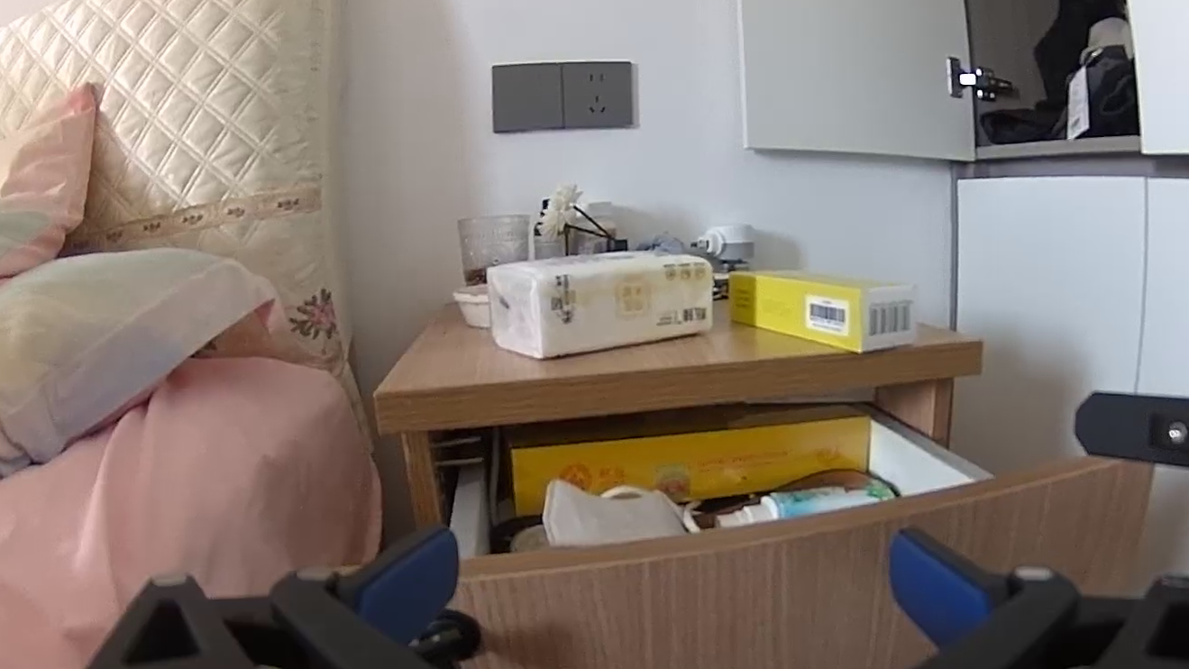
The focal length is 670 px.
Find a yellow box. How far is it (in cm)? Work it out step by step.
Location: (687, 463)
Opposite edges: (689, 433), (696, 501)
Apparent span = sqrt((696 - 689)^2 + (501 - 433)^2) = 68 px
Physical span ≈ 5.0 cm
Distance = focal length * physical span / apparent span = 670 * 5.0 / 68 = 49.3 cm
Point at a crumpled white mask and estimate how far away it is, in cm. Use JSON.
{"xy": [610, 513], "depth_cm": 39.4}
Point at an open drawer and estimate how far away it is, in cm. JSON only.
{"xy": [804, 581], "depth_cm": 24.4}
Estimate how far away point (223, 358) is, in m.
0.570
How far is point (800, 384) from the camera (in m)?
0.408
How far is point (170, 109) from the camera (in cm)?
51.4
